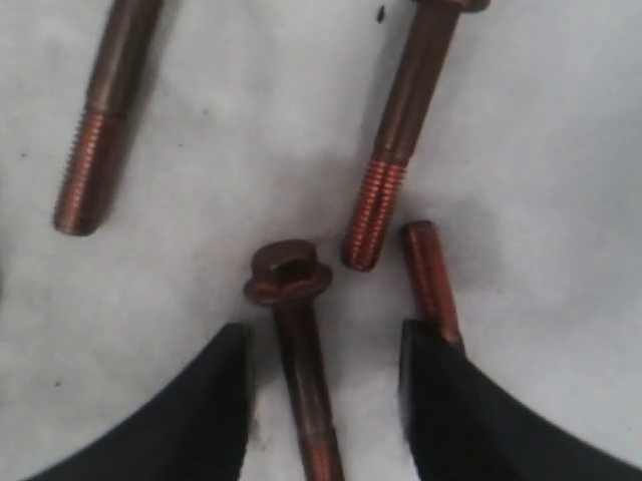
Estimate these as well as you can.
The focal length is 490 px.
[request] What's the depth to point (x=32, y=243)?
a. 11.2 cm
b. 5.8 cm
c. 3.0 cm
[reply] a
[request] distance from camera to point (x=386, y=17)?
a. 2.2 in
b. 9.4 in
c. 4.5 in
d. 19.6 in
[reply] c
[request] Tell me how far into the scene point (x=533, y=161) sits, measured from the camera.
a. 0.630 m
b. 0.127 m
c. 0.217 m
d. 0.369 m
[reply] b
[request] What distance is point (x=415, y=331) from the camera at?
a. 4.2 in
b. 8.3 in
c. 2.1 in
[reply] a
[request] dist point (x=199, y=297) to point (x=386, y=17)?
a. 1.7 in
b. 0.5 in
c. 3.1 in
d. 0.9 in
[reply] c
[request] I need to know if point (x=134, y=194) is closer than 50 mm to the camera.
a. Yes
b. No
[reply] b
